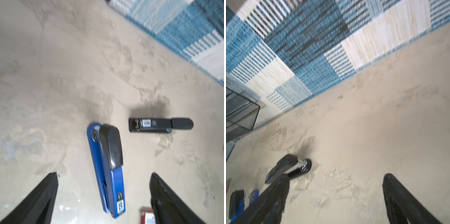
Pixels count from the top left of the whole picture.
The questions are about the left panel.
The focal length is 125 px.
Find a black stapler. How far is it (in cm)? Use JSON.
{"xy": [159, 125], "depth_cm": 27.9}
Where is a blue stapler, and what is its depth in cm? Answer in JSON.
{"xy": [106, 170], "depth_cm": 20.3}
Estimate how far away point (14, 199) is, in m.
0.177
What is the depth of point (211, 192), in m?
0.407
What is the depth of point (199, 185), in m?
0.382
